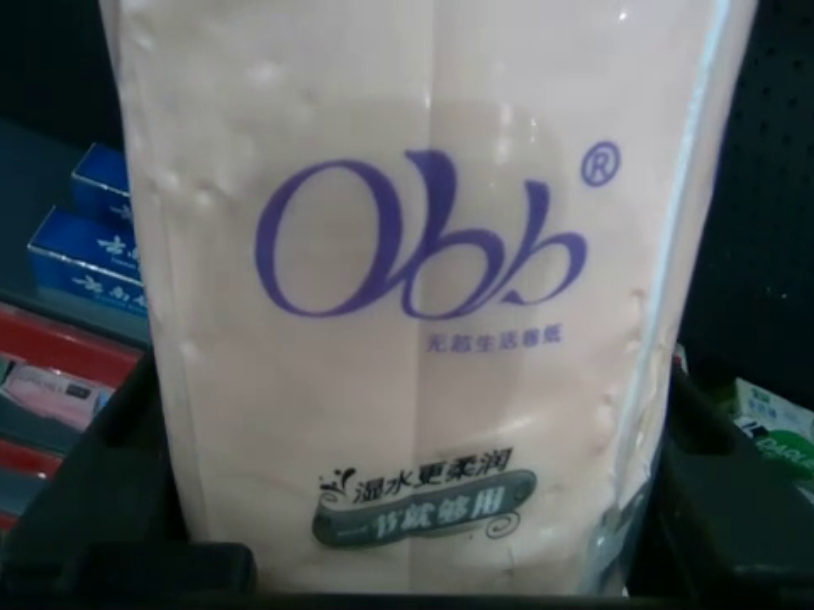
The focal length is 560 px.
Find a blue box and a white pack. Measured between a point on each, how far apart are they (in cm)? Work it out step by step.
Blue box: pixel (85, 261), depth ≈ 33.7 cm
White pack: pixel (421, 163), depth ≈ 5.4 cm
Offset across the image ≈ 16.4 cm
Depth offset = 33.7 − 5.4 = 28.3 cm
Distance = √(offset across the image² + depth offset²) = √(16.4² + 28.3²) = 32.7 cm
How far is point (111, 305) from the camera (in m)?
0.360
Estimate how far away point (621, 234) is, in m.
0.060
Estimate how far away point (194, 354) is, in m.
0.065
